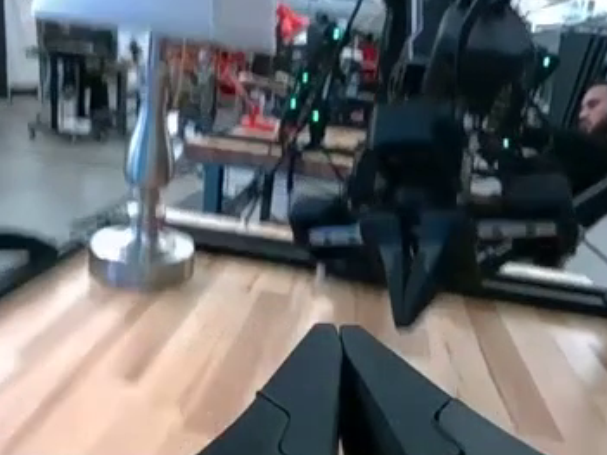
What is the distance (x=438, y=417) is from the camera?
0.068 meters

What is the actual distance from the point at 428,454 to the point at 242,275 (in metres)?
0.618

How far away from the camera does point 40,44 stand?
15.754 ft

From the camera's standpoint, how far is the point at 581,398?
1.622 ft

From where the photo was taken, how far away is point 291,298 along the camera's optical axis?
62.7cm

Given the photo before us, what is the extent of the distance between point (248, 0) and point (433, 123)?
0.277 metres

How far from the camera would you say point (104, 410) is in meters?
0.399

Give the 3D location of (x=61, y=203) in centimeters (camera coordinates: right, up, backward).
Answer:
(-153.6, 15.1, -353.0)

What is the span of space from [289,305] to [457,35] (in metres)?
0.333

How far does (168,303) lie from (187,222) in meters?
0.248

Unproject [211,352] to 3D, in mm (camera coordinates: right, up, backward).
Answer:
(-82, -112, -495)

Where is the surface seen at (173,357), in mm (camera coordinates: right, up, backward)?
(-113, -113, -481)

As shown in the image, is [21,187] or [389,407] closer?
[389,407]

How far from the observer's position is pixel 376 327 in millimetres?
581

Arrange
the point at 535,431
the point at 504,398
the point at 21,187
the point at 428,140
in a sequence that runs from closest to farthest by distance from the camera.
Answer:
the point at 428,140 → the point at 535,431 → the point at 504,398 → the point at 21,187

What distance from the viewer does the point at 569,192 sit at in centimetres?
35.3

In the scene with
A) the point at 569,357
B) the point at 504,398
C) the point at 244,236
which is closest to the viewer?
the point at 504,398

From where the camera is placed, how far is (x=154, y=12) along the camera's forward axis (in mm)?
509

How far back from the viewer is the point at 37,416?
1.257ft

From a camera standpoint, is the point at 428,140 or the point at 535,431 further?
the point at 535,431

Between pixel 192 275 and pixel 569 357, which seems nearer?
pixel 569 357

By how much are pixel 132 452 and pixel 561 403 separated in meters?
0.360

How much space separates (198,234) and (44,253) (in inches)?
7.96
